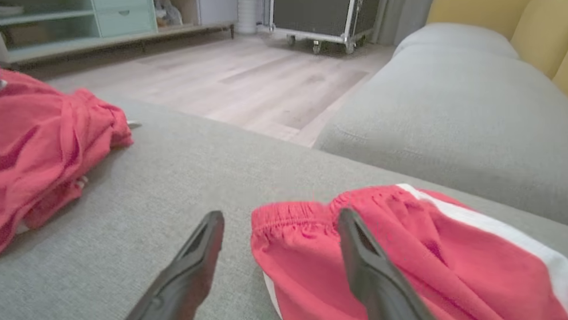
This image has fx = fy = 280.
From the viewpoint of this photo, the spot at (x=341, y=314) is 138 mm away.
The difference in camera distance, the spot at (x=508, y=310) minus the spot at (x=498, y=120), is -386 mm.
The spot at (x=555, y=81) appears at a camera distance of 1131 mm.
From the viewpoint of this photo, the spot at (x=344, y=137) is 531 mm away.
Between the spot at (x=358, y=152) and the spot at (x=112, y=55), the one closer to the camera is the spot at (x=358, y=152).
